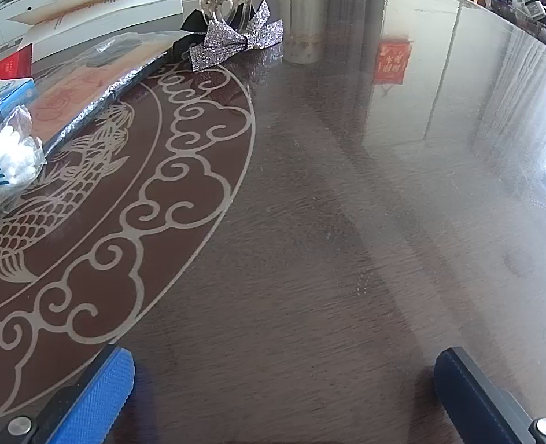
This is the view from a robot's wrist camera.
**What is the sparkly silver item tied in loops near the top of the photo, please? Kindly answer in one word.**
Bow

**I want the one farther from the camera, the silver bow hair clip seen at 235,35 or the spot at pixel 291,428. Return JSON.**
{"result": "silver bow hair clip seen at 235,35"}

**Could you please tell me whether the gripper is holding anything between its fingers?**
No, nothing.

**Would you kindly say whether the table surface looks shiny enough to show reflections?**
Yes, the surface shows clear reflections.

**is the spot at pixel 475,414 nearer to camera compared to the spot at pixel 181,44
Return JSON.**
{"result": true}

